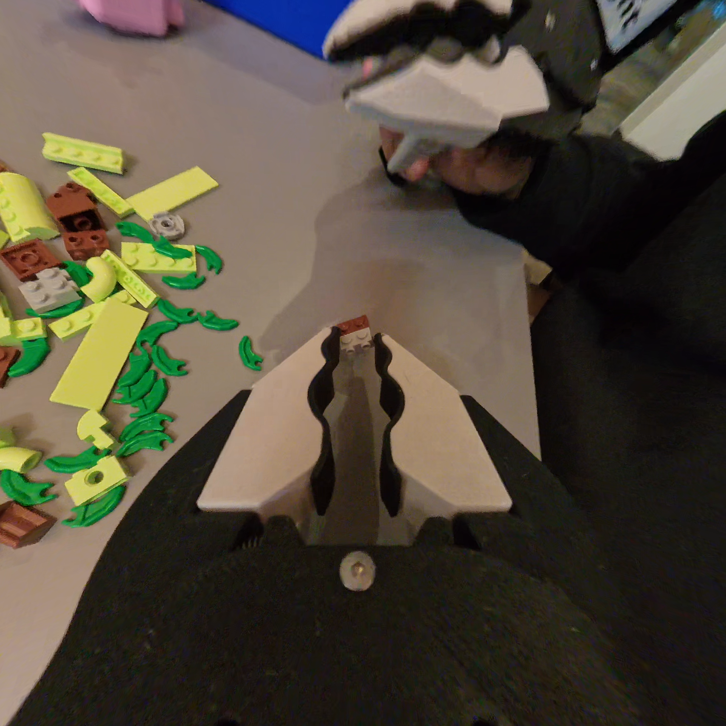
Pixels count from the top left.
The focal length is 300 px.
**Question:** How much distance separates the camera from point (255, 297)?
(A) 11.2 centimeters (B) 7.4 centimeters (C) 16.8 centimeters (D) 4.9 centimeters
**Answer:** C

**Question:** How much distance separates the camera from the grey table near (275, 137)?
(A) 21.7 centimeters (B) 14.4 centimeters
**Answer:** A

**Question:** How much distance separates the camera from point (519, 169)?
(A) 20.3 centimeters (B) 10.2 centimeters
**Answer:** A

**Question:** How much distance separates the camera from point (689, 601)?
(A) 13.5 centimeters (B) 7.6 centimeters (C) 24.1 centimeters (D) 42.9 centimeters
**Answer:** A

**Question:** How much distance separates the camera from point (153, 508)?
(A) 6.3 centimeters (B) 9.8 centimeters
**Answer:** A

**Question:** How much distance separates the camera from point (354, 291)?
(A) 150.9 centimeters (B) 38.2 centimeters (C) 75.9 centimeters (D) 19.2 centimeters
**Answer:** D

